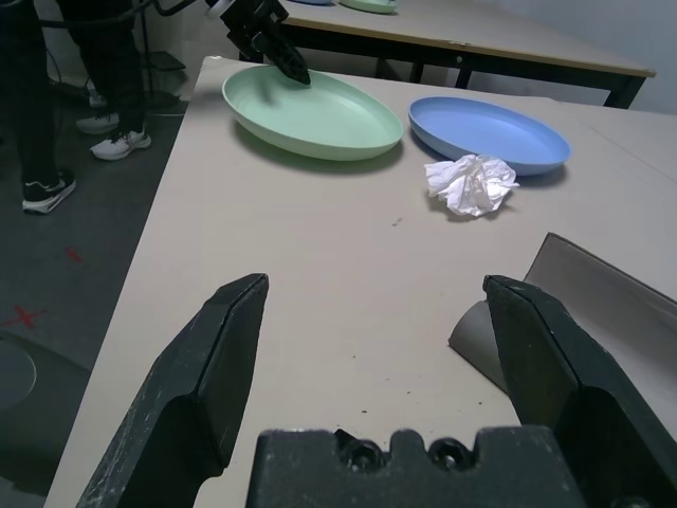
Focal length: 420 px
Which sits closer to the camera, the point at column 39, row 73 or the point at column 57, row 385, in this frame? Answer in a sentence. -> Between the point at column 57, row 385 and the point at column 39, row 73, the nearer to the camera turns out to be the point at column 57, row 385.
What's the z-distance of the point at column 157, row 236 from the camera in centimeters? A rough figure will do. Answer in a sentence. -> The camera sees the point at column 157, row 236 at a depth of 26 centimetres.
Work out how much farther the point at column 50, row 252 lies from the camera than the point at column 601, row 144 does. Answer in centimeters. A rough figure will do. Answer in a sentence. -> Relative to the point at column 601, row 144, the point at column 50, row 252 is further back by 63 centimetres.
